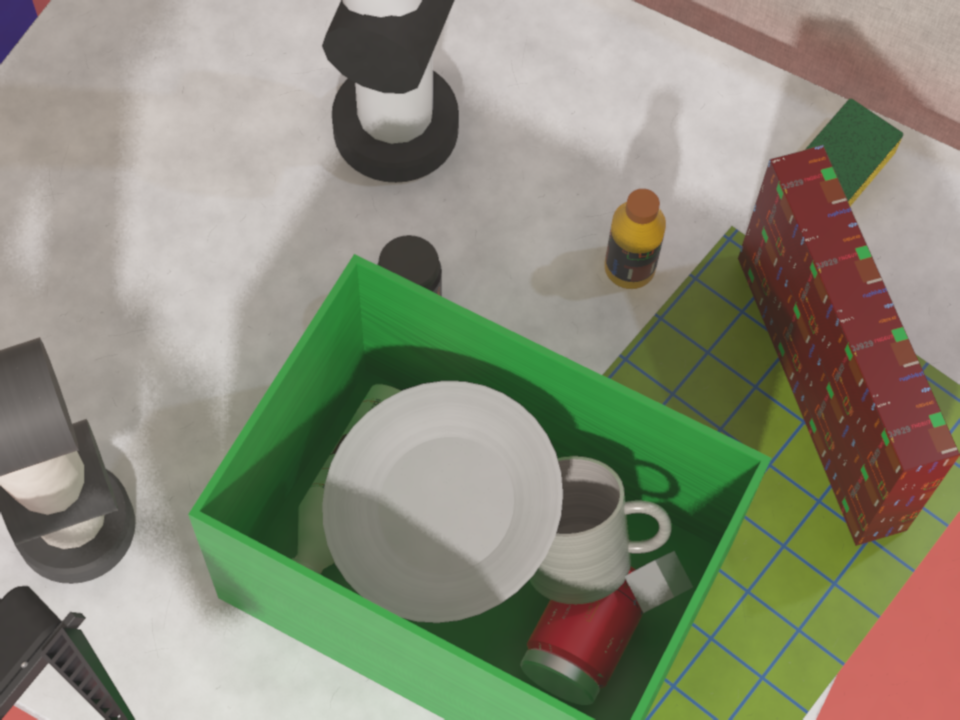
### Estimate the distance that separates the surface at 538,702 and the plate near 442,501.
Around 0.21 metres.

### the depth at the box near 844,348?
I'd estimate 1.56 metres.

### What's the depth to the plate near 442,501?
1.53 metres, roughly.

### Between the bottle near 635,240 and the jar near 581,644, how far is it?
About 0.38 metres.

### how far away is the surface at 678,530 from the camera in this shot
1.67 metres or so.

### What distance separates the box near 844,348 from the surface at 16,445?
Roughly 0.70 metres.

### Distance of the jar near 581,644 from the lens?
Approximately 1.55 metres.

